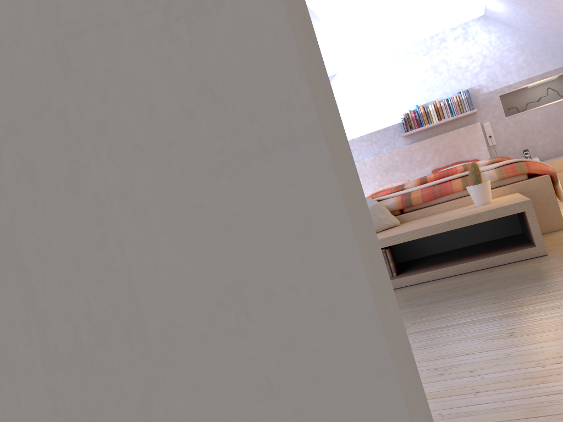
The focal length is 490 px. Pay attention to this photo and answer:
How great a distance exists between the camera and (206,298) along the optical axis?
1010mm

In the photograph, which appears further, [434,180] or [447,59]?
[447,59]

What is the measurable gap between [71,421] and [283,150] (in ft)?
2.74

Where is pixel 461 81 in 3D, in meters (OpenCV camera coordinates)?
(2.21, -1.59, 5.99)

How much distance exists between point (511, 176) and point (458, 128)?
2899mm

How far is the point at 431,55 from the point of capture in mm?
6079

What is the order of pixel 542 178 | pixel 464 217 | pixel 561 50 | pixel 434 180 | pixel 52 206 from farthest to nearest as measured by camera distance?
pixel 561 50, pixel 434 180, pixel 542 178, pixel 464 217, pixel 52 206

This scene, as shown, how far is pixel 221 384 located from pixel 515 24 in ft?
19.4

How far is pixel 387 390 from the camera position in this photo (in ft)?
2.95

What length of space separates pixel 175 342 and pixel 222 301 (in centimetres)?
15

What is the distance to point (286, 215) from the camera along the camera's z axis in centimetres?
93

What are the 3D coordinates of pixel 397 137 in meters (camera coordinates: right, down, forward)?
(1.50, -0.96, 6.31)

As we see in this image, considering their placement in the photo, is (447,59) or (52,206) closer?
(52,206)

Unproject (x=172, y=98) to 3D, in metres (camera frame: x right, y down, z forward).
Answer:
(-0.22, -0.23, 0.99)

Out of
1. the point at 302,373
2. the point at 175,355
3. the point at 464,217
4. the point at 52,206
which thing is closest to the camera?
the point at 302,373

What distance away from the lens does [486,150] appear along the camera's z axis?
5.87 meters

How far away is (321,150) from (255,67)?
204 mm

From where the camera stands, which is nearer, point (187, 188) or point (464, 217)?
point (187, 188)

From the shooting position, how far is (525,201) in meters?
2.56

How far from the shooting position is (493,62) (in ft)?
19.2

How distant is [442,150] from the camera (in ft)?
19.8

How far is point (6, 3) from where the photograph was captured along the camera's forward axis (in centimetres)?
112

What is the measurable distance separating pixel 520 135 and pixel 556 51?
40.0 inches
